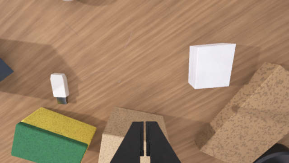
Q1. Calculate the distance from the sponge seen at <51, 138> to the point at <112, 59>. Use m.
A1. 0.12

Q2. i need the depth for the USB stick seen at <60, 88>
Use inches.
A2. 6

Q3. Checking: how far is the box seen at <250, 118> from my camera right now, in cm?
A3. 17

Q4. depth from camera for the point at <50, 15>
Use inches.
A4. 5

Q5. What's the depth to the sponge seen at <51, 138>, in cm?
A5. 15

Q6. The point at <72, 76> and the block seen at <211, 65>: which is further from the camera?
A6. point at <72, 76>

